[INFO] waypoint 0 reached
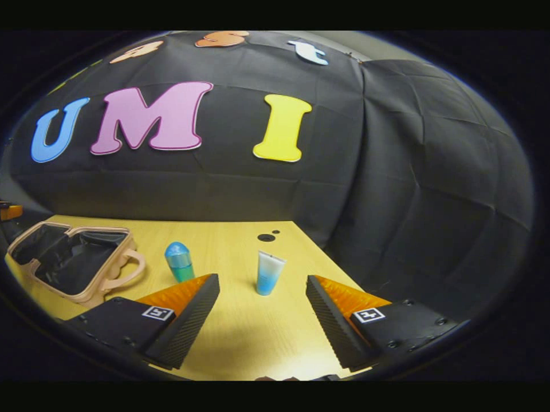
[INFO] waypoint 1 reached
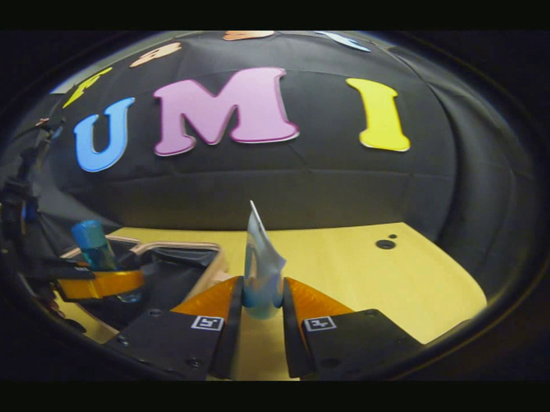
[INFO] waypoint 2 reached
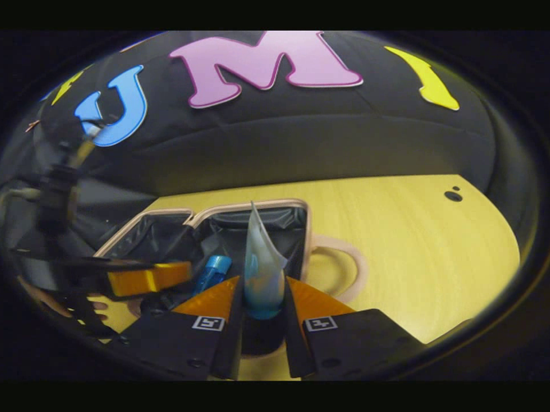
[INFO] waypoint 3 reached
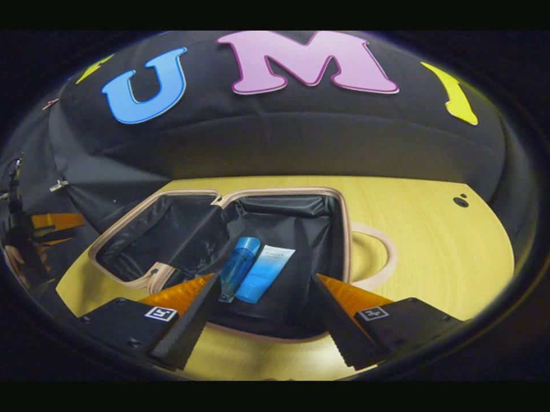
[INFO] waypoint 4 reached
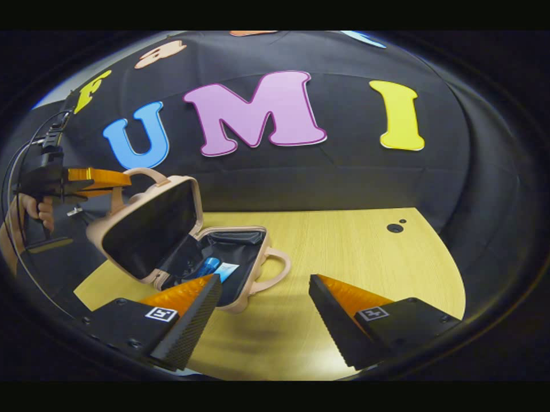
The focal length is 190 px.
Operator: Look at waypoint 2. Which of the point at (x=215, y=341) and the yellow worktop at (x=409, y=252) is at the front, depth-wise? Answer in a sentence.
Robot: The nearer one is the point at (x=215, y=341).
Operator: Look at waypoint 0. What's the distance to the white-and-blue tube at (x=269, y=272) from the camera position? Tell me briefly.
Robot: 28.8 cm from the camera.
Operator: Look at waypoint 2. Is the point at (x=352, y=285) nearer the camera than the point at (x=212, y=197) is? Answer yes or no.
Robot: Yes
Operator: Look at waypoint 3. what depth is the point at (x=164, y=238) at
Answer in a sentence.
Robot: The depth is 29.3 cm.
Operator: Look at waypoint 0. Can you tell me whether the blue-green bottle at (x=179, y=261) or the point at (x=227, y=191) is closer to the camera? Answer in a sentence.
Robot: The closer one is the blue-green bottle at (x=179, y=261).
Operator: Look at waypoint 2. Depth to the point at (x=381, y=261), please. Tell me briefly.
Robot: Around 23.3 cm.
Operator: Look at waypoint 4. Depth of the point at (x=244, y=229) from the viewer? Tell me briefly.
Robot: Roughly 51.0 cm.
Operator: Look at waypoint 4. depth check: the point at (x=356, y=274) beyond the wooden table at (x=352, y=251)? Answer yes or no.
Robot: No
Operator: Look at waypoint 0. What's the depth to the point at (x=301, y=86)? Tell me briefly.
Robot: Close to 49.7 cm.
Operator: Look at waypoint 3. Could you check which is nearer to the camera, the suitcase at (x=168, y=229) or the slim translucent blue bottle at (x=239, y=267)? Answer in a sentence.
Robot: The slim translucent blue bottle is nearer.
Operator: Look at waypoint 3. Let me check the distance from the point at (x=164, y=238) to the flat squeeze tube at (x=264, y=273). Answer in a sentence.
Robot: They're about 20.7 cm apart.
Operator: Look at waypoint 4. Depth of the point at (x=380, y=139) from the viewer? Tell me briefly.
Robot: Close to 43.5 cm.
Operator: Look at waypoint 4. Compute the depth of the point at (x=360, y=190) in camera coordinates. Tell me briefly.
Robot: About 55.6 cm.
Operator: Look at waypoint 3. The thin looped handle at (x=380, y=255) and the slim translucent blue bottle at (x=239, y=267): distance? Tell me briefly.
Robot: Just about 22.6 cm.
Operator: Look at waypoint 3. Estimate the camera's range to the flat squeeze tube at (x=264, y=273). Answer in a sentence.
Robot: I'd estimate 23.9 cm.
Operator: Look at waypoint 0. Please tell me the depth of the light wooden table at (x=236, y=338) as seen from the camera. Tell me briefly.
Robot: Depth: 20.1 cm.
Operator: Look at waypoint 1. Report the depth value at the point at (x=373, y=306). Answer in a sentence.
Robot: The camera is 21.6 cm from the point at (x=373, y=306).
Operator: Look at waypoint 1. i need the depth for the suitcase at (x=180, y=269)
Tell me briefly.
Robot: Roughly 33.2 cm from the viewpoint.
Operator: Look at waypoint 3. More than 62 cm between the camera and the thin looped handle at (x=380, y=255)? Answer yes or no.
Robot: No
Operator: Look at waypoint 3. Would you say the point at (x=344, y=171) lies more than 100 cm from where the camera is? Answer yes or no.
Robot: No
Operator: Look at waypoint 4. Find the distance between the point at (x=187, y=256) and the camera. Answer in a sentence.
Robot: It's 44.2 cm away.
